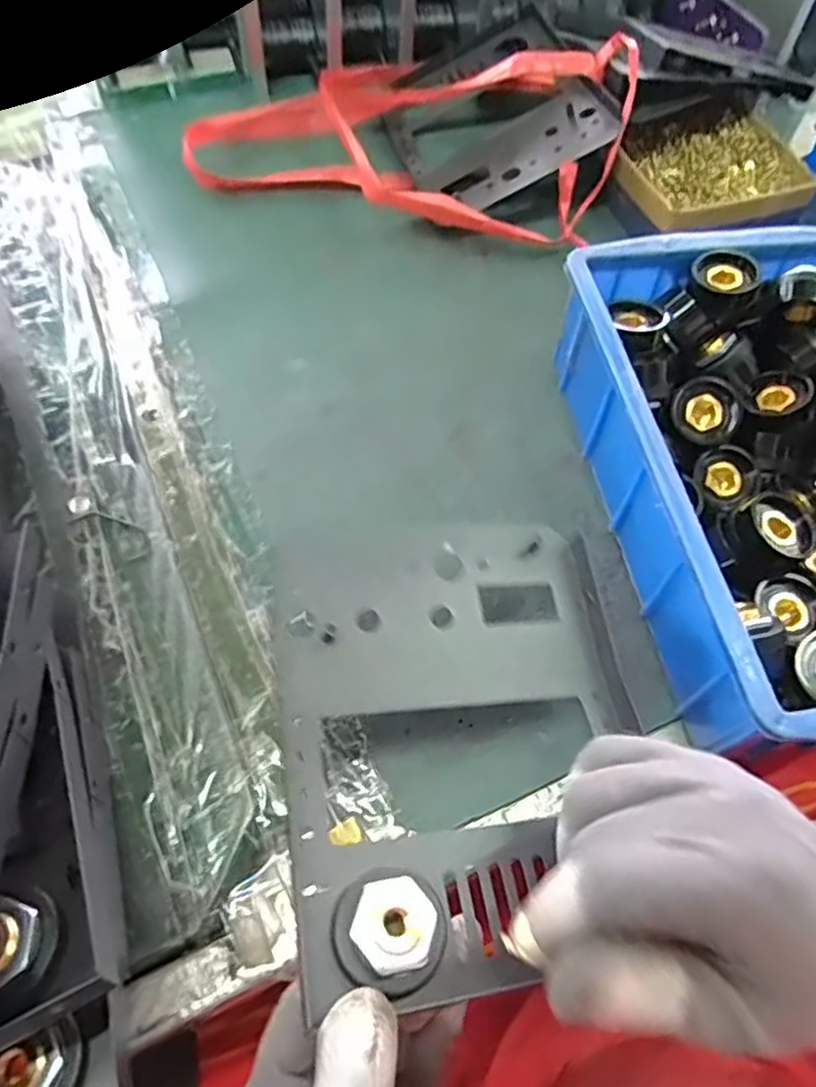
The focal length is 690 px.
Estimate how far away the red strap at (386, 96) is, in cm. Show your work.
Opposite edges: (181, 159), (634, 104)
Real size ~ 35.5 cm
Size in the image = sqrt((634 - 181)**2 + (159 - 104)**2) = 456 px
Distance from the camera = focal length * real size / size in the image = 690 * 35.5 / 456 = 53.7 cm
